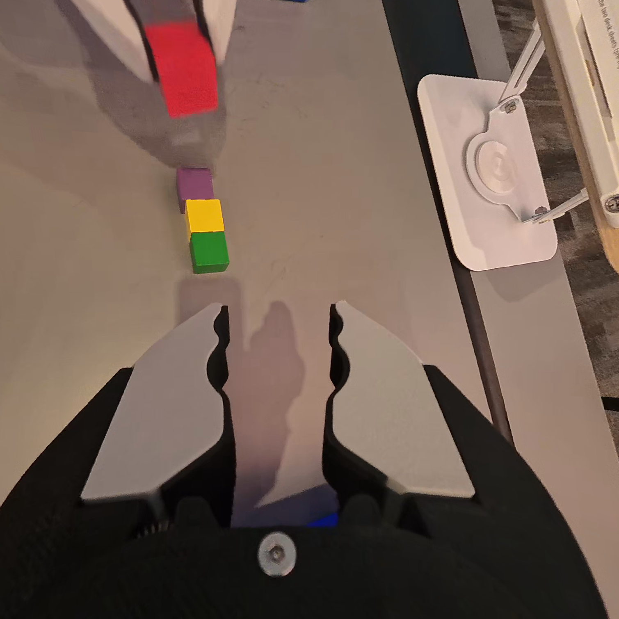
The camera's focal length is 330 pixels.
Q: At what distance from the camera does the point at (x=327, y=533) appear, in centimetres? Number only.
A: 5.2
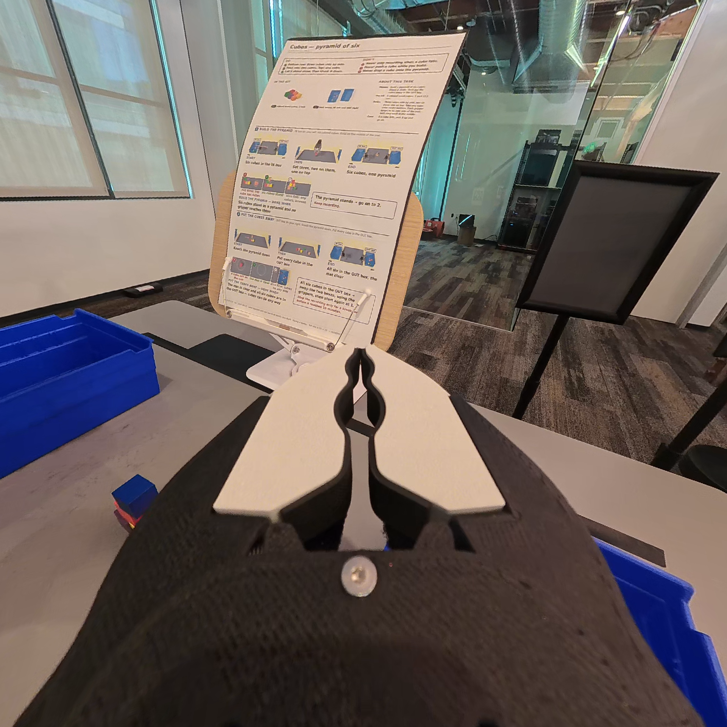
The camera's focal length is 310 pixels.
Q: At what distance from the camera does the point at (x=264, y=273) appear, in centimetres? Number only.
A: 47.5
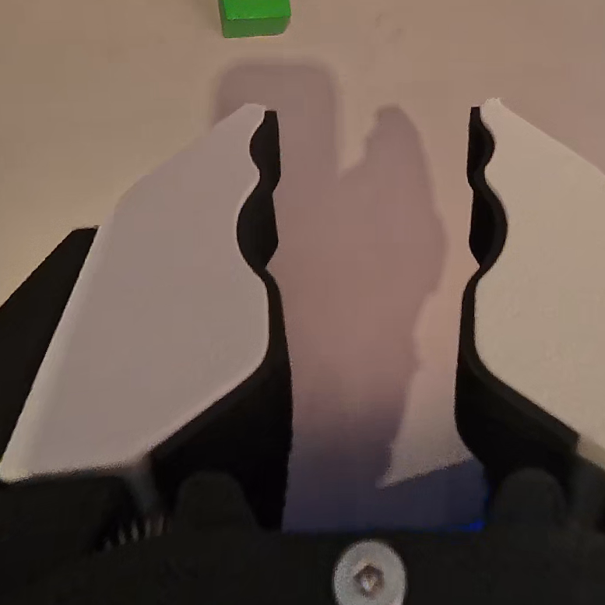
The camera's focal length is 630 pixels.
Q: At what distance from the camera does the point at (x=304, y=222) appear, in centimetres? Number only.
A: 25.7
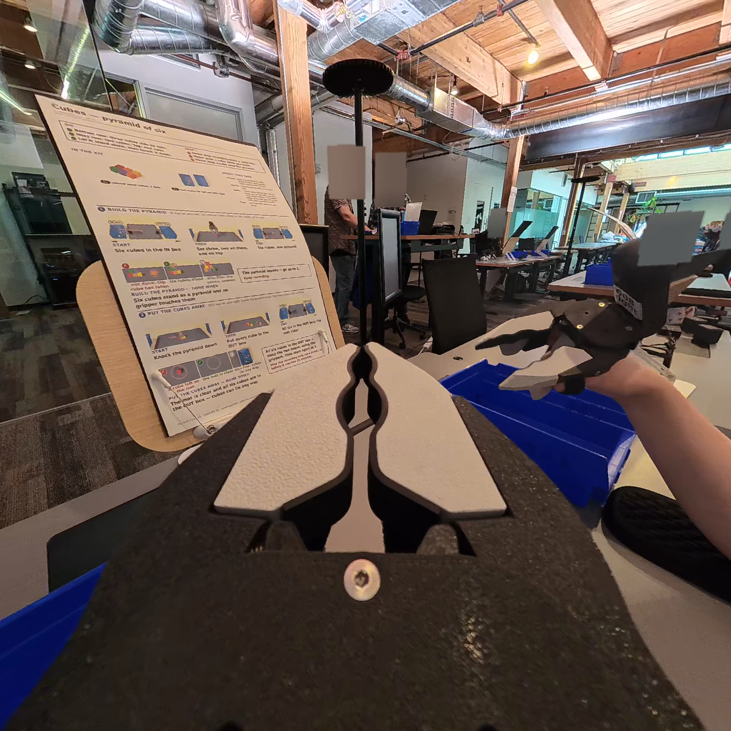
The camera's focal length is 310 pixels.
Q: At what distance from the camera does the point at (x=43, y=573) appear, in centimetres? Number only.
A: 35.8
